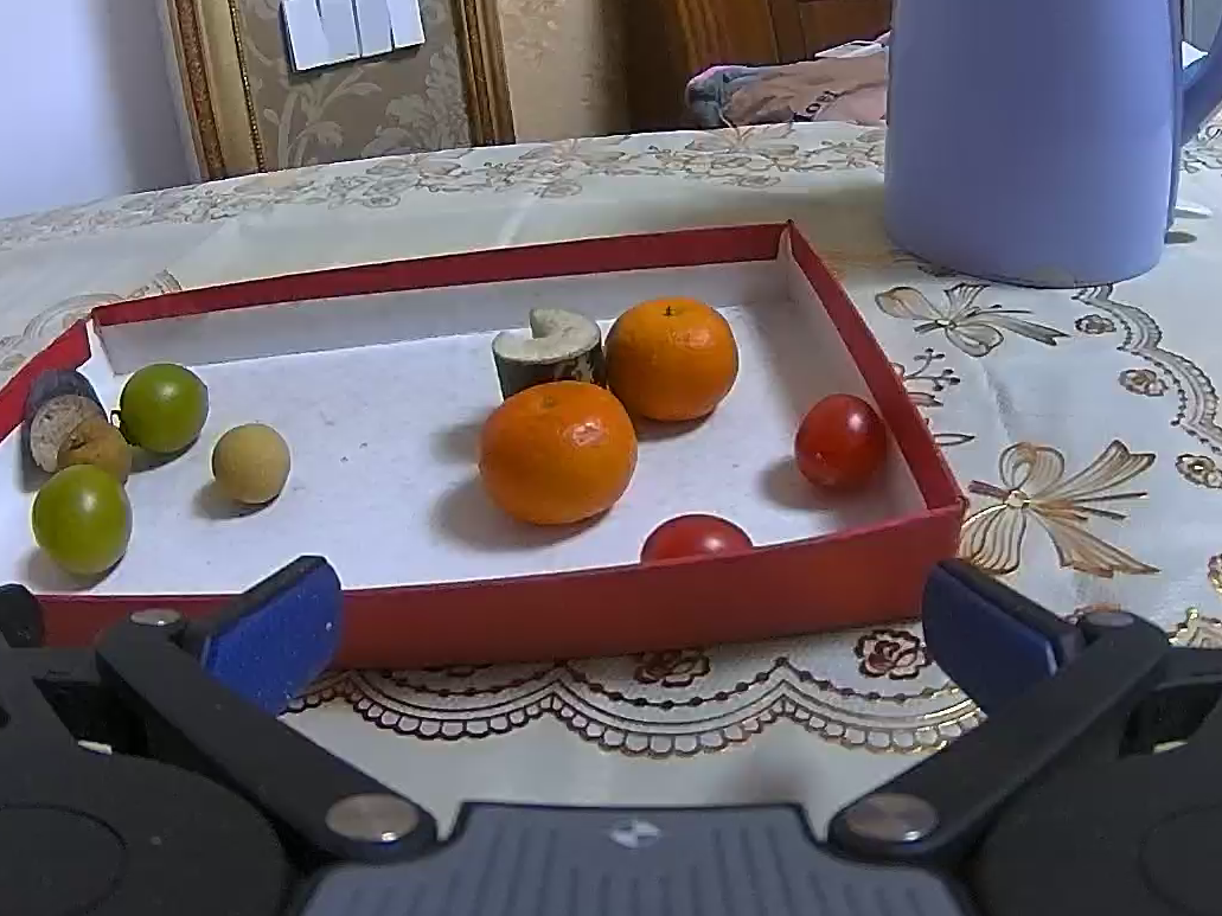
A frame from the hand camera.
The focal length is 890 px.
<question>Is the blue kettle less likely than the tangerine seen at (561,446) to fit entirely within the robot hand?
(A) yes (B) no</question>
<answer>A</answer>
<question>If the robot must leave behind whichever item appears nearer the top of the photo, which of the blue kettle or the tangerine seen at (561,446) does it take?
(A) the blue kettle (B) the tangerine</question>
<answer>B</answer>
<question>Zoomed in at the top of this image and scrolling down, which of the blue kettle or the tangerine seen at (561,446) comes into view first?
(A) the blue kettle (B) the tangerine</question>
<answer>A</answer>
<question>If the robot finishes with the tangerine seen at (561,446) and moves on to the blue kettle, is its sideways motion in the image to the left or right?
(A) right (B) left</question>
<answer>A</answer>
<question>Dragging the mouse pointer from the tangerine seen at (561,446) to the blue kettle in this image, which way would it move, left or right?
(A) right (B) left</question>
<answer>A</answer>
